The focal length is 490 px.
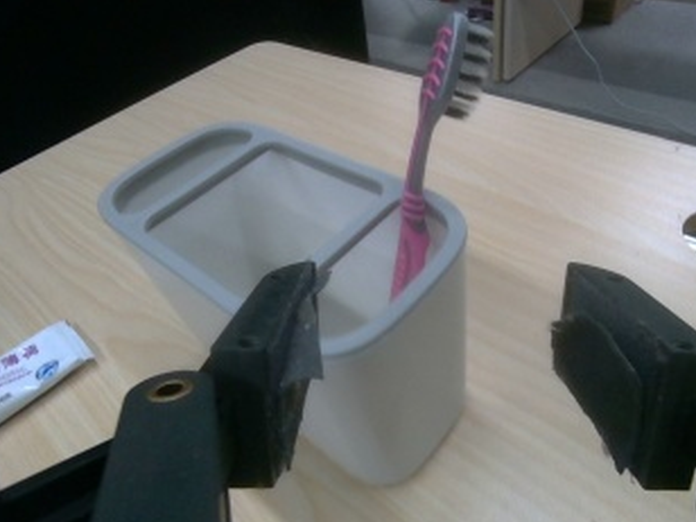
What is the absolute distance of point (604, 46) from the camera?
1791 mm

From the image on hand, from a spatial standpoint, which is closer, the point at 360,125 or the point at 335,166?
the point at 335,166

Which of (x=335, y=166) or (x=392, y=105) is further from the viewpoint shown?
(x=392, y=105)

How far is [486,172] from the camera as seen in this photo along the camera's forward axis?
0.360 meters

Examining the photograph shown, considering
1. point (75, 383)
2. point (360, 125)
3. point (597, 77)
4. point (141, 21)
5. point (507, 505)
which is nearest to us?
point (507, 505)

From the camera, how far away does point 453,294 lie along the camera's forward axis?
16.2cm

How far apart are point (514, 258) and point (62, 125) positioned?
76.9cm

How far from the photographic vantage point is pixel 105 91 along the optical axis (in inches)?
32.76

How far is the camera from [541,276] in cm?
28.3

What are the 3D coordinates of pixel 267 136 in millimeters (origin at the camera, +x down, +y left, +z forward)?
(-56, 35, 225)

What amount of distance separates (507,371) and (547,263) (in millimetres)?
82

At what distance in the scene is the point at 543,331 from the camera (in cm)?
25.7

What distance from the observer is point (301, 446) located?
9.48 inches

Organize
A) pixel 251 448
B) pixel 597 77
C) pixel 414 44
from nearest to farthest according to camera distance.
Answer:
pixel 251 448
pixel 597 77
pixel 414 44

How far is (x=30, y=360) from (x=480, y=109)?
37.5cm

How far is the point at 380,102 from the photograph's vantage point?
460 mm

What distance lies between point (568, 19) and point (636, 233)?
190.9 centimetres

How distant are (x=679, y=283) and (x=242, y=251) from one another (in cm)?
24.1

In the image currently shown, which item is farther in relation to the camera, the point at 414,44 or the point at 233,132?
the point at 414,44

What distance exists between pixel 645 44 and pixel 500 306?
199.1 centimetres

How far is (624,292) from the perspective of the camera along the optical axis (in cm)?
8.0

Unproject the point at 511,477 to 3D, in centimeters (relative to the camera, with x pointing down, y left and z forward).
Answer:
(9.6, -7.2, 20.9)

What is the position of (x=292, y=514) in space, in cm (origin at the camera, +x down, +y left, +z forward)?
(11.2, 2.4, 21.9)
